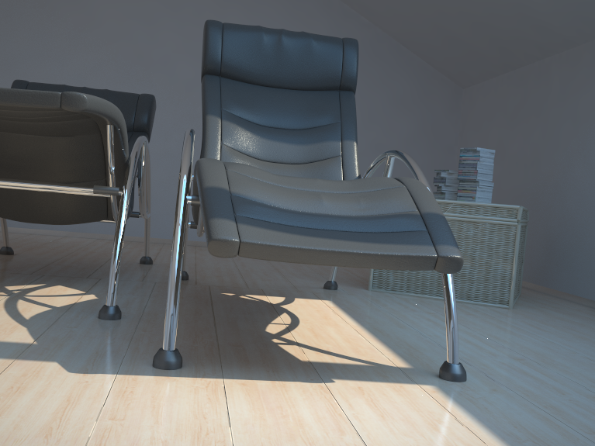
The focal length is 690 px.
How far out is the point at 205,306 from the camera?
269cm

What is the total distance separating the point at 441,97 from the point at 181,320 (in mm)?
4057

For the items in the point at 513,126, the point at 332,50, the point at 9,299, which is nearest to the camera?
the point at 9,299

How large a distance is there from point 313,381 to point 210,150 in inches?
54.6

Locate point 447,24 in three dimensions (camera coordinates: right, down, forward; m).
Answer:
(1.06, -1.41, 4.86)

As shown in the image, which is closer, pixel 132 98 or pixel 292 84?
pixel 292 84

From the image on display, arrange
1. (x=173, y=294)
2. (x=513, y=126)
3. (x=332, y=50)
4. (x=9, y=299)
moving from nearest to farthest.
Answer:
(x=173, y=294)
(x=9, y=299)
(x=332, y=50)
(x=513, y=126)

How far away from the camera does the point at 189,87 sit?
5502 mm

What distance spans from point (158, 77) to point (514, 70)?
271 centimetres

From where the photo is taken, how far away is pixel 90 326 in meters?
2.15

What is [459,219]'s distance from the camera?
3.46 metres

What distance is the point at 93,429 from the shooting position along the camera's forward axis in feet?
4.13

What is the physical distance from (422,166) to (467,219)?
95.7 inches

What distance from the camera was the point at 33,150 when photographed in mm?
2531

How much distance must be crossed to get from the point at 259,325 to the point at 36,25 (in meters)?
3.93

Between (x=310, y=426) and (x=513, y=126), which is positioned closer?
(x=310, y=426)

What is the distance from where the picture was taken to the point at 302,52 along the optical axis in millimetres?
3227

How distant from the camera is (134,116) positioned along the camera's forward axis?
365cm

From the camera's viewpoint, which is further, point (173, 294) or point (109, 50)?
point (109, 50)

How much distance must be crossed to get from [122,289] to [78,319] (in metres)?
0.72

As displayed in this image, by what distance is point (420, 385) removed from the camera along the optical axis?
5.78ft

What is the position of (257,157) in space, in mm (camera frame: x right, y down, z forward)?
(-168, -281, 2937)

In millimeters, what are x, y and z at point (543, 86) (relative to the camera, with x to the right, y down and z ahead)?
(1602, -889, 4449)
